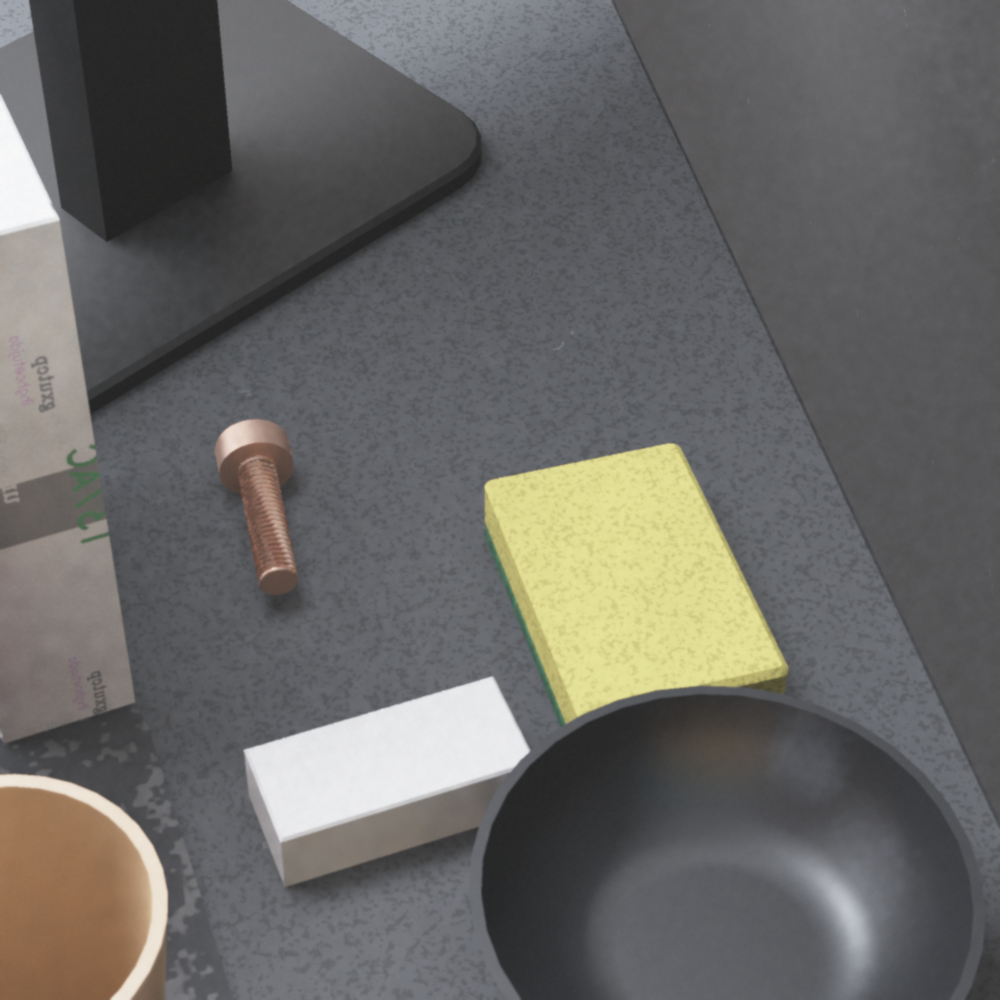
From the look of it, the sponge at column 625, row 582 is 684 millimeters from the camera.
The range from the camera to the bolt at column 259, row 482 is 721 millimeters.
In this image, the depth of the box at column 382, row 779 is roughly 638 millimeters.
The depth at the point at column 284, row 851 is 628 millimeters.
Checking the point at column 526, row 750 against the point at column 374, row 36, the one with less depth is the point at column 526, row 750.
The distance from the camera to the point at column 325, row 790 comes out to 635 millimeters.
